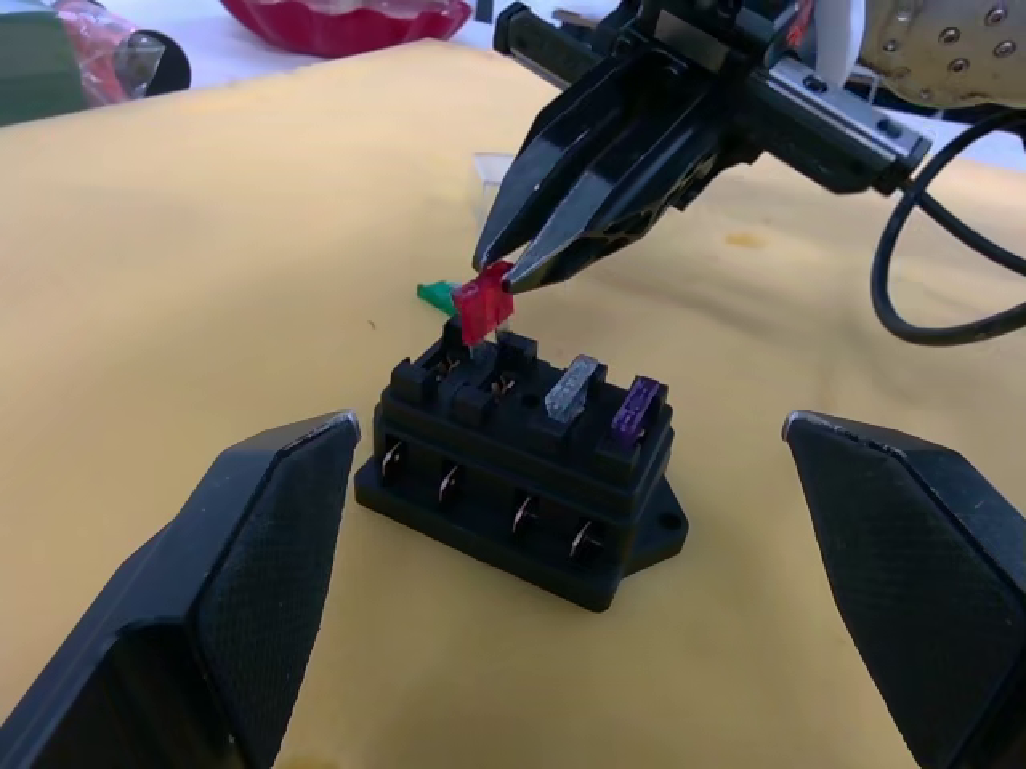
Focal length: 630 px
> A box must be placed so both the red fuse at (480, 301) and the purple fuse at (637, 407) are to its right in the image. Which one should it sit just beside, the purple fuse at (637, 407) or the red fuse at (480, 301)?
The red fuse.
> A speaker who always confuses left and right asks for 'the right one' of the purple fuse at (637, 407) and the red fuse at (480, 301) in this picture. Which do they actually want, the purple fuse at (637, 407) or the red fuse at (480, 301)?
The red fuse.
